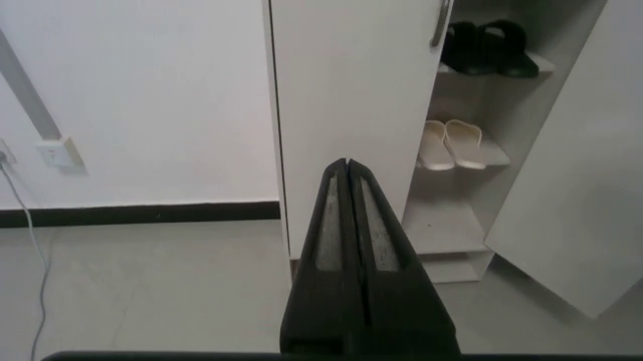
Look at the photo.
Is it the case that the surface at <469, 235> lies farther from the camera than the surface at <175, 246>? Return a boolean. -> False
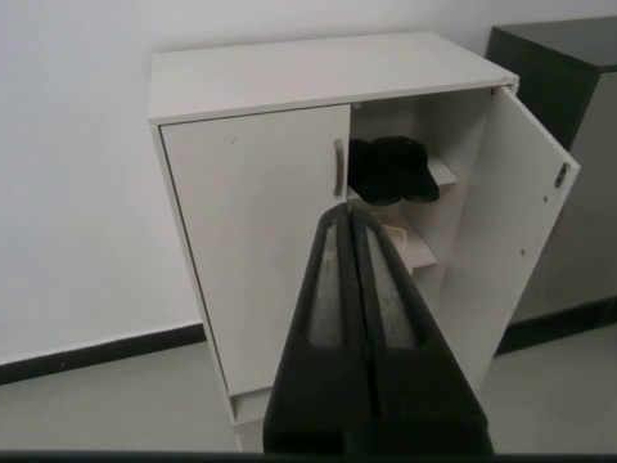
Is it the case that the surface at <252, 290> lies farther from the camera than the surface at <185, 347>? Return a boolean. -> False
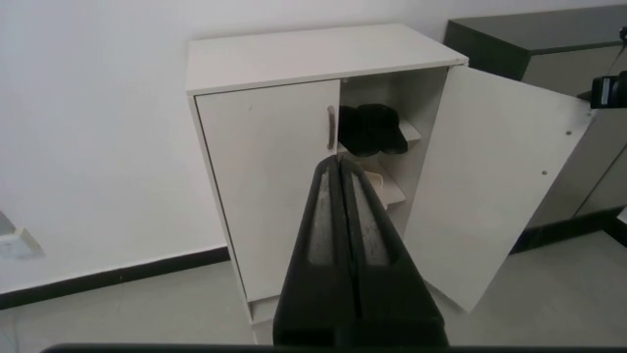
Is it the case that the surface at <53, 251> lies farther from the camera than the surface at <217, 180>? Return a boolean. -> True
